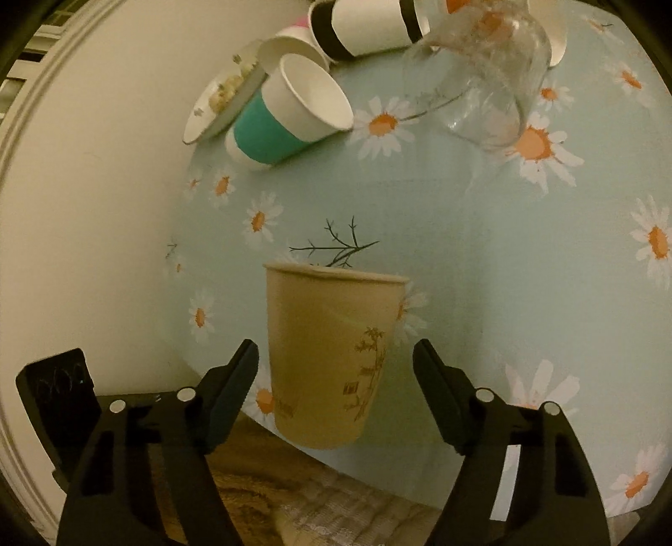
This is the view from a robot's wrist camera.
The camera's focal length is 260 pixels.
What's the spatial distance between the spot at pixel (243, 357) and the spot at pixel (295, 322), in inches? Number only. 1.0
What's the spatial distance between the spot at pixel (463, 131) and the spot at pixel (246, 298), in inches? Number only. 8.3
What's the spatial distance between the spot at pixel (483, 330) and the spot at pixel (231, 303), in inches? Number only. 8.2
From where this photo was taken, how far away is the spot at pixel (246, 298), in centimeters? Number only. 21.7
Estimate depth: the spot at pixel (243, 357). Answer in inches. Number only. 3.8
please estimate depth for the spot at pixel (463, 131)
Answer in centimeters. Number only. 12.6
